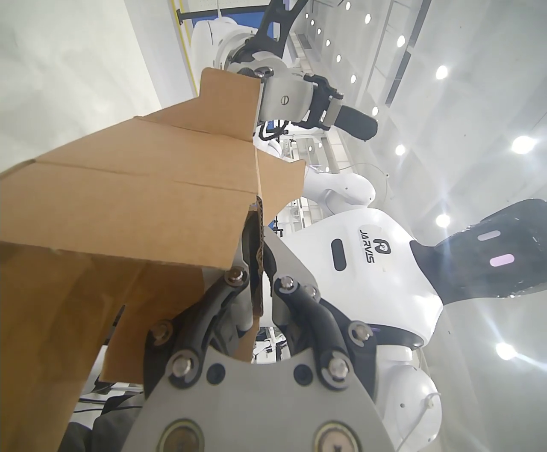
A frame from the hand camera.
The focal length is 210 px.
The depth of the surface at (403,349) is 35 cm.
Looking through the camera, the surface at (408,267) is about 37 cm away.
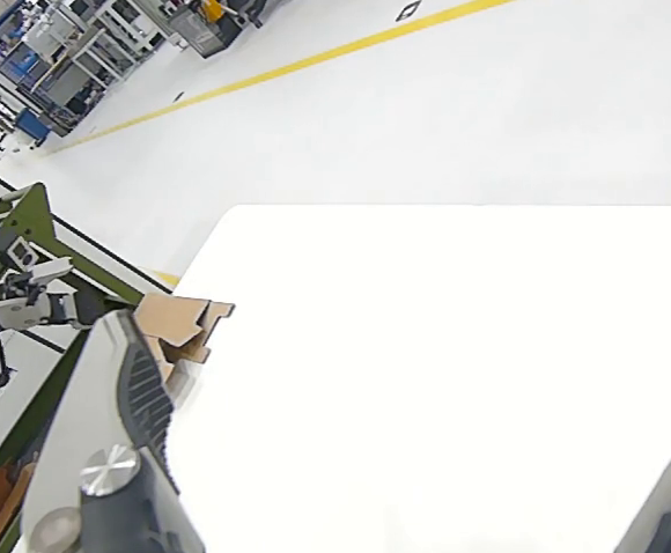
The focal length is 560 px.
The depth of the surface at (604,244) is 36 cm.
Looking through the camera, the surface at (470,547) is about 32 cm away.
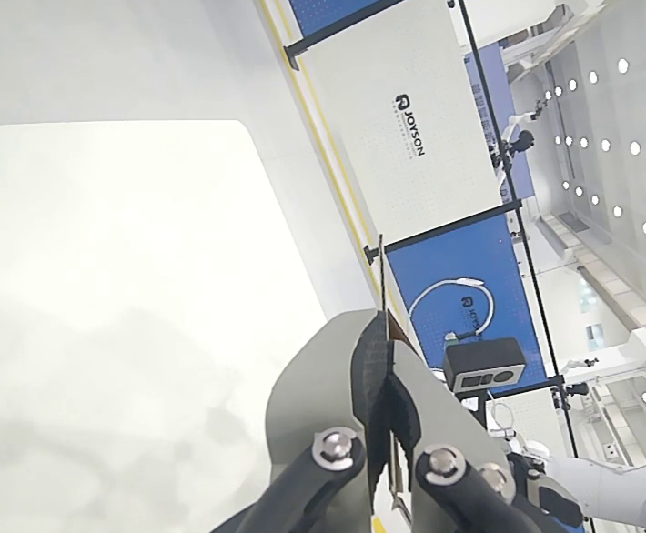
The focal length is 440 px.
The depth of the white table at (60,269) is 39 cm.
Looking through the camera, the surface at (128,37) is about 167 cm away.
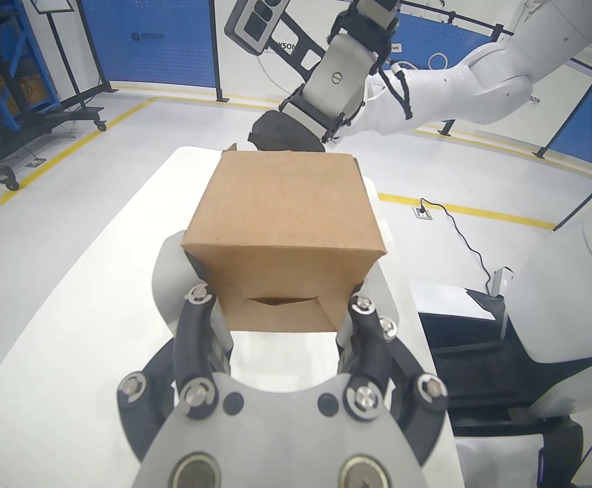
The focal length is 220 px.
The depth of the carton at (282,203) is 10 cm.
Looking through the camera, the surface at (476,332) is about 64 cm away.
